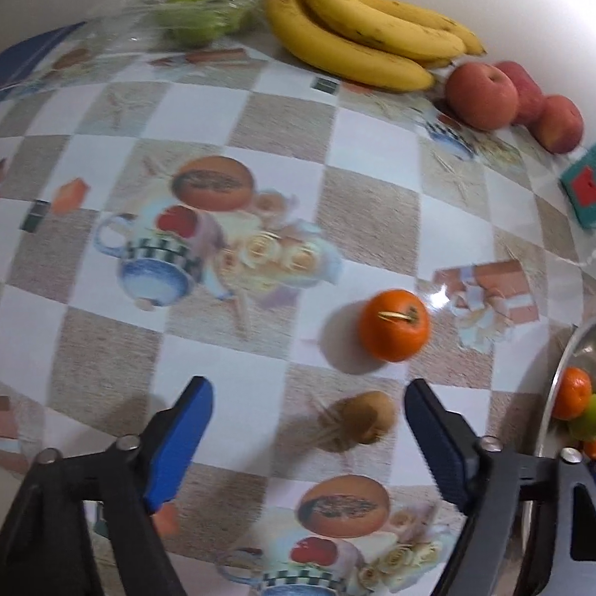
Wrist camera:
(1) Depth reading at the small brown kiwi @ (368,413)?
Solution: Roughly 13.0 cm.
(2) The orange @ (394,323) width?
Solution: Somewhere near 3.5 cm.
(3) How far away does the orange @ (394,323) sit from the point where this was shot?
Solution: Approximately 13.4 cm.
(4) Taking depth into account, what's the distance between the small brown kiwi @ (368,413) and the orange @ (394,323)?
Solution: That's roughly 4.2 cm.
